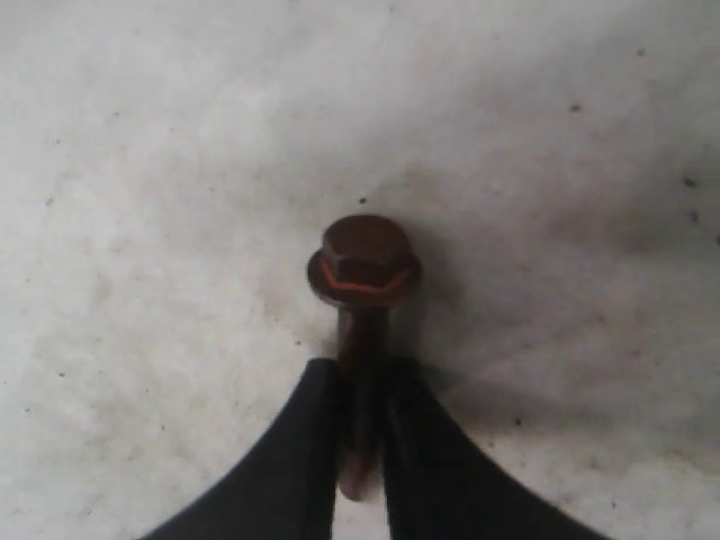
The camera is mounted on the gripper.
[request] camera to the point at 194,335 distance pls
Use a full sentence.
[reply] The range from the camera to the point at 194,335 is 13.1 cm.
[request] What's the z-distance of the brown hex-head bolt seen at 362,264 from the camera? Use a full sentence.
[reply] Measured from the camera, the brown hex-head bolt seen at 362,264 is 9.1 cm away.
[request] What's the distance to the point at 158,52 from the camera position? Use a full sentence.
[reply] In this image, the depth of the point at 158,52 is roughly 9.9 cm.
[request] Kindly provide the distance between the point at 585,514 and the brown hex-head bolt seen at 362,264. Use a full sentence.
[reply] distance from the point at 585,514 to the brown hex-head bolt seen at 362,264 is roughly 7.4 cm
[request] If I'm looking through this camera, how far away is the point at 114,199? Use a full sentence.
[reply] Relative to the camera, the point at 114,199 sits at a depth of 11.9 cm.
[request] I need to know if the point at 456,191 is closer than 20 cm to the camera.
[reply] yes
